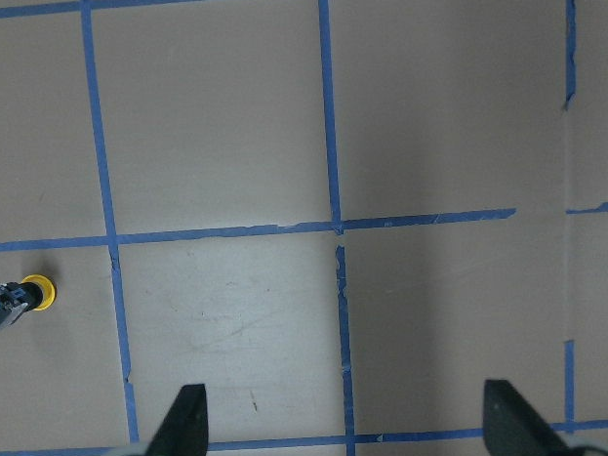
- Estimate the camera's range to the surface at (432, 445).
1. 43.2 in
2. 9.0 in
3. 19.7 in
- 3
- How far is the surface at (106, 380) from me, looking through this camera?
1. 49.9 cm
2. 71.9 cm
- 1
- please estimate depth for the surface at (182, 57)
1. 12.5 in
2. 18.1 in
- 2
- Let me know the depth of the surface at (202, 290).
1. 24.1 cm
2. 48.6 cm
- 2
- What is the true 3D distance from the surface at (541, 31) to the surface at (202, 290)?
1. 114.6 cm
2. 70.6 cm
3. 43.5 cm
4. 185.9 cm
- 3
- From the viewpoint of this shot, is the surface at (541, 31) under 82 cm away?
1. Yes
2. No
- 1
